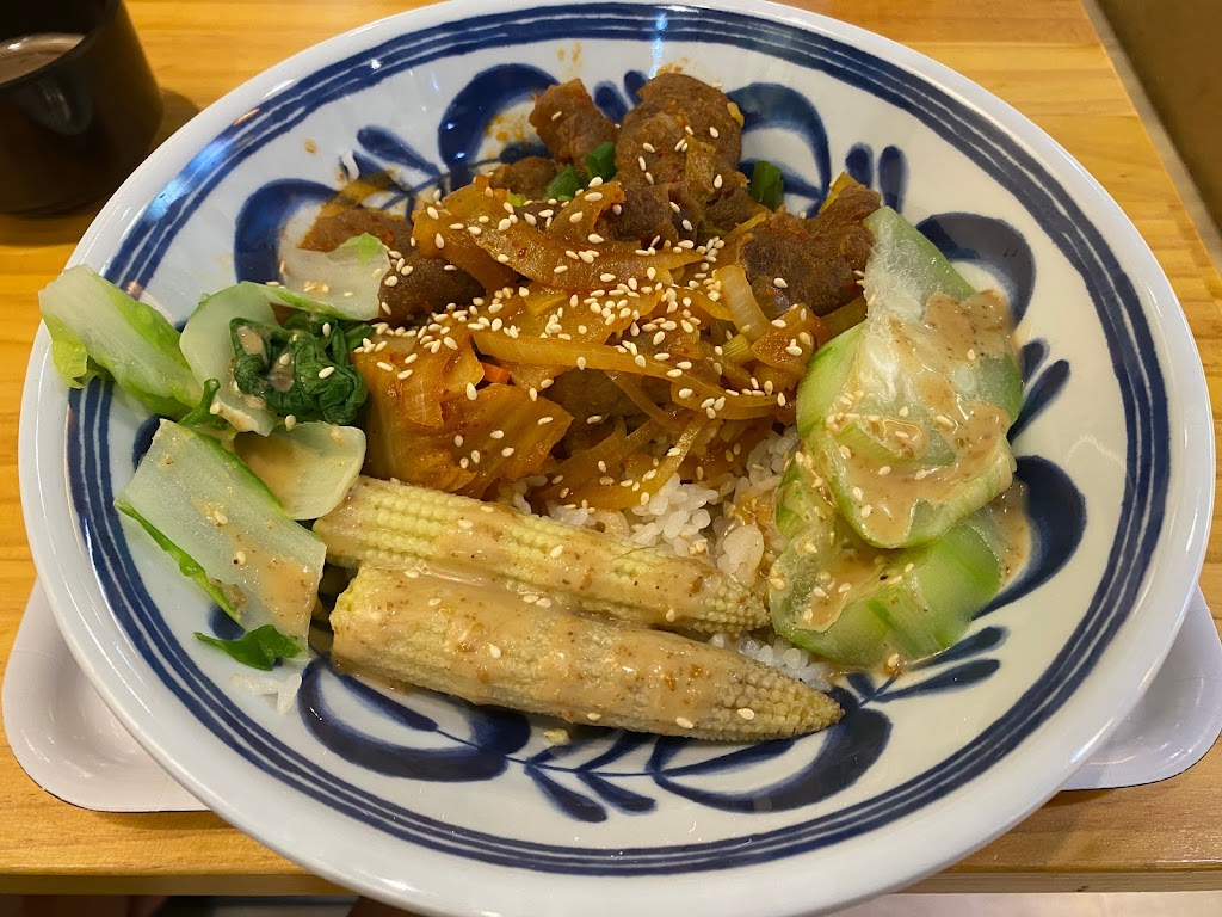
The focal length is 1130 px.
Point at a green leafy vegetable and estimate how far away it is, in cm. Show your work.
Pixel: (224, 530)
Endpoints: (149, 445), (308, 628)
Apparent size = √((308 - 149)² + (628 - 445)²) = 242 px
Physical size ≈ 4.5 cm
Distance from the camera = focal length × physical size / apparent size = 1130 × 4.5 / 242 = 21.0 cm
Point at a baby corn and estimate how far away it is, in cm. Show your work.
Pixel: (562, 660)
Endpoints: (332, 613), (837, 719)
Apparent size = √((837 - 332)² + (719 - 613)²) = 516 px
Physical size ≈ 9.1 cm
Distance from the camera = focal length × physical size / apparent size = 1130 × 9.1 / 516 = 19.9 cm
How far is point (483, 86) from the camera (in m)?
0.272
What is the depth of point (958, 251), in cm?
24.3
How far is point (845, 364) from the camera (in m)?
0.224
